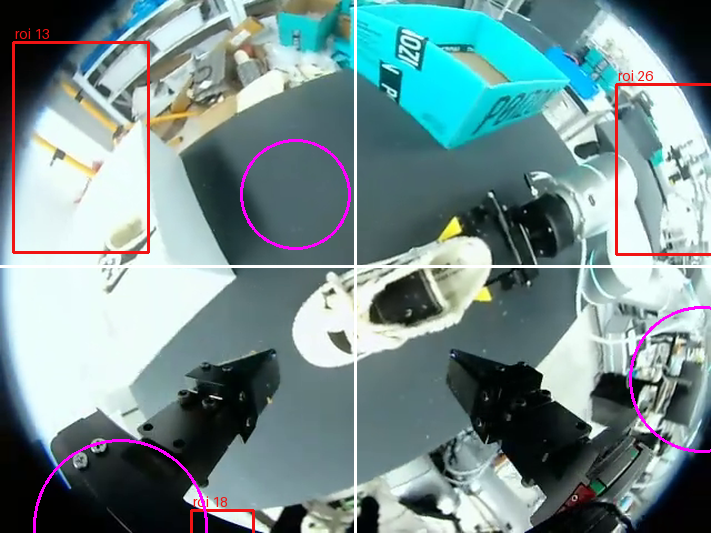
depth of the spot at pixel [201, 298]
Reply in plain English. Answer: About 263 mm from the camera.
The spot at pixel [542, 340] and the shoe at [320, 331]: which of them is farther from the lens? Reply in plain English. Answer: Farther: the spot at pixel [542, 340]
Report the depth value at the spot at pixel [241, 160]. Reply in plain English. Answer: The depth is 317 mm.
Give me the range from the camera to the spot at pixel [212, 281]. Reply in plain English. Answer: Maybe 250 mm.
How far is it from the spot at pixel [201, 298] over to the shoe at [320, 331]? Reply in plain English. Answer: About 177 mm, straight-line.
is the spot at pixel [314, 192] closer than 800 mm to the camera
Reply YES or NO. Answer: YES
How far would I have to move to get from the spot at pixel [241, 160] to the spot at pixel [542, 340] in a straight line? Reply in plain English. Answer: roughly 597 mm
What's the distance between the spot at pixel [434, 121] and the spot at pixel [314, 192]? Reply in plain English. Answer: Looks like 222 mm.
